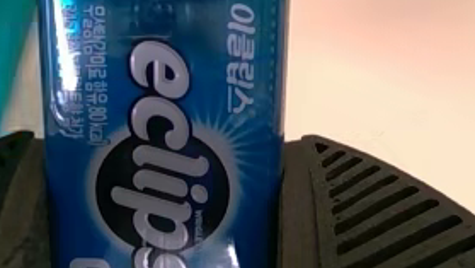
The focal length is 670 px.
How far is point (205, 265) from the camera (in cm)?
11.1
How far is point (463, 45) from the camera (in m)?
0.268
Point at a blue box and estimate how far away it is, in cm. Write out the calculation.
Pixel: (162, 53)
Opposite edges: (48, 184), (278, 184)
Apparent size = 278 - 48 = 230 px
Real size ≈ 3.8 cm
Depth = focal length * real size / apparent size = 670 * 3.8 / 230 = 11.1 cm
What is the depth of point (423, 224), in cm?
9.5
